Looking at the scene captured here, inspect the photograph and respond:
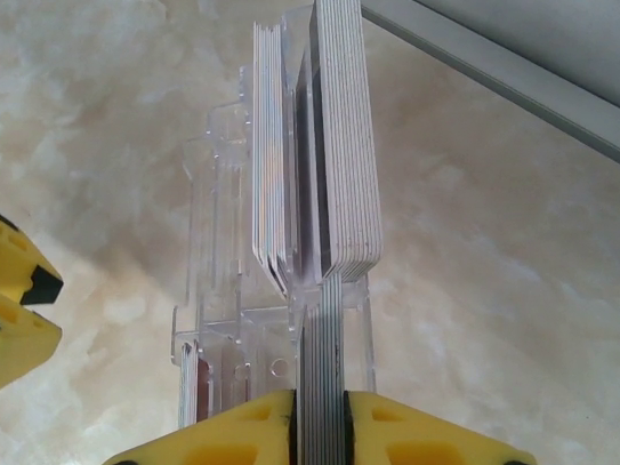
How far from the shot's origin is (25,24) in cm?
34.7

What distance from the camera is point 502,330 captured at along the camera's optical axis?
0.198 metres

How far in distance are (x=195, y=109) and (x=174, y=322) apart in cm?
13.2

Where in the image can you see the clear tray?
(212, 251)

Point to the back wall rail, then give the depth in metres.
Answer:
(526,80), 0.233 metres

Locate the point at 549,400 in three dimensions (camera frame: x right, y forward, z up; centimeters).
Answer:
(10.2, 18.5, -7.1)

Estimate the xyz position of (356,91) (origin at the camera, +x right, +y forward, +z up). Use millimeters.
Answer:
(11, 104, 32)

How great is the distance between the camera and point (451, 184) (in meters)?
0.226

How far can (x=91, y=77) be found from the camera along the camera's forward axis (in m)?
0.312

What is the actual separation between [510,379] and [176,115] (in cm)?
23.7

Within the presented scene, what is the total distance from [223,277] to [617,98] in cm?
21.9

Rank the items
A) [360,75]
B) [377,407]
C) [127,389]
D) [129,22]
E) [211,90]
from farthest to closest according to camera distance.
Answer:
[129,22], [211,90], [127,389], [360,75], [377,407]

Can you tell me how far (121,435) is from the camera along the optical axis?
225 mm

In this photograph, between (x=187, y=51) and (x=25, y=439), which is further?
(x=187, y=51)

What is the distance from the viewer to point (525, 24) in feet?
0.752

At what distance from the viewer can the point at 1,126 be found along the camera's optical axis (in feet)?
1.044

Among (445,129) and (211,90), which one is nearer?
(445,129)

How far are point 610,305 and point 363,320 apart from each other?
108mm

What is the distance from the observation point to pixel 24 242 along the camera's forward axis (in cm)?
22.1
